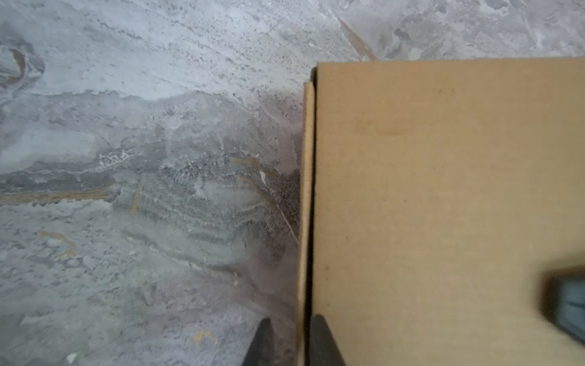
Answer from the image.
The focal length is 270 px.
<question>Report the depth value at point (415, 169). Use meters. Answer in JSON.</question>
<answer>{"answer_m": 0.100}</answer>
<question>Distance of point (574, 149) from the lens in meters? Answer in JSON.</question>
<answer>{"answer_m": 0.100}</answer>
<question>Need the farther of point (410, 83) and point (93, 32) from the camera. Answer in JSON.</question>
<answer>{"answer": "point (93, 32)"}</answer>
<question>Estimate the distance between the camera and point (344, 3). Use meters. Answer in JSON.</question>
<answer>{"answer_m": 0.188}</answer>
<question>So how far away from us is point (211, 303) in this picture in meters? Answer in JSON.</question>
<answer>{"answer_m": 0.135}</answer>
